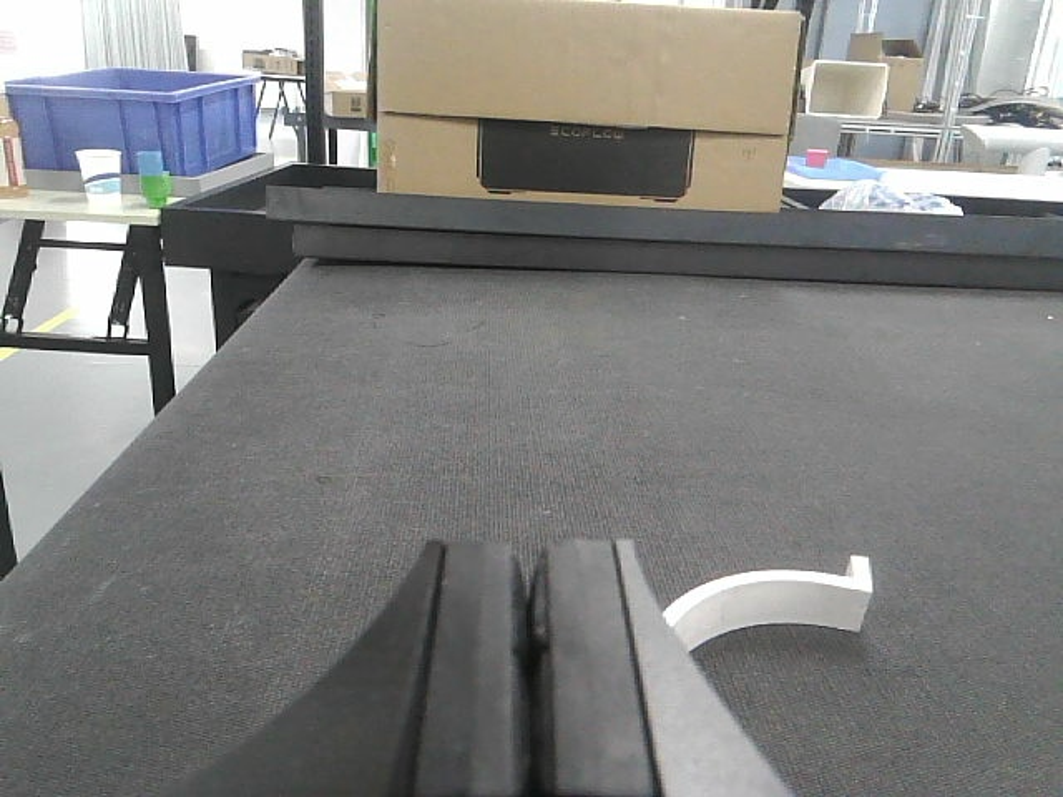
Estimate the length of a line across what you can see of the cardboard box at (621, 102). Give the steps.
True span ≈ 45.0 cm
Opposite edges: (377, 91), (789, 111)
Apparent span = sqrt((789 - 377)^2 + (111 - 91)^2) = 412 px
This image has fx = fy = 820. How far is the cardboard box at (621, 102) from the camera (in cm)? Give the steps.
Depth = focal length * true span / apparent span = 820 * 45.0 / 412 = 89.6 cm
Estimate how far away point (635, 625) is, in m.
0.087
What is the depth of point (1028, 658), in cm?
34.8
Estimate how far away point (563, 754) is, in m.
0.072
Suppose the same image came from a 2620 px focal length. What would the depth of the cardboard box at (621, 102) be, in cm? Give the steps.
Depth = focal length * true span / apparent span = 2620 * 45.0 / 412 = 286.2 cm
